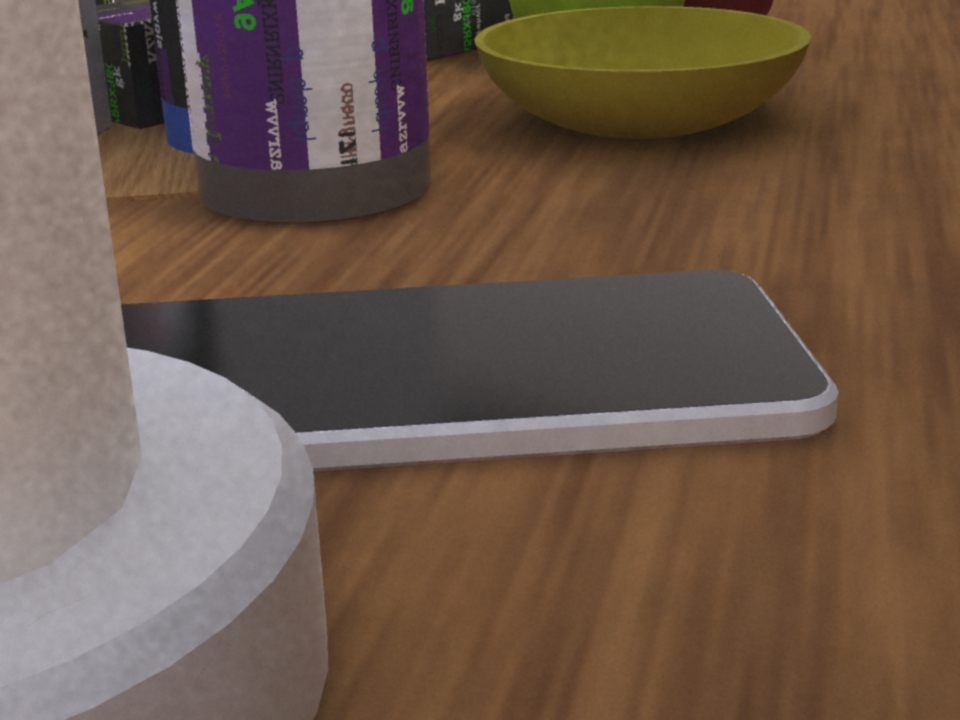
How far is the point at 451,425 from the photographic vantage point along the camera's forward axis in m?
0.263

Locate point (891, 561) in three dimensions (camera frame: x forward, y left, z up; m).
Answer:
(0.231, -0.067, -0.033)

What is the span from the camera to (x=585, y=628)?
21.6 cm

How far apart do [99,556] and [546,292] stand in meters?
0.168

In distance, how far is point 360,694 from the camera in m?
0.203

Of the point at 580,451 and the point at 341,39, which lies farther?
the point at 341,39

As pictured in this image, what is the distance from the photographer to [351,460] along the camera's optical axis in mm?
263

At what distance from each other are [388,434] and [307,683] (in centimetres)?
8.0

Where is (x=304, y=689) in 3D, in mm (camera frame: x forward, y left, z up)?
(187, 23, -43)

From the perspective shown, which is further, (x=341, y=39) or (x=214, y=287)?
(x=341, y=39)

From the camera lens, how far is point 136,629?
0.519 ft

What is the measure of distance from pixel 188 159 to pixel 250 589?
12.26 inches

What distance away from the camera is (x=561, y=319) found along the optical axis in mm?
308

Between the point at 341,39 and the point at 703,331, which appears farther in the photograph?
the point at 341,39

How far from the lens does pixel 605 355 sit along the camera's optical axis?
0.951 feet

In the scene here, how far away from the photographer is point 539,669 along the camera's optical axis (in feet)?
0.679
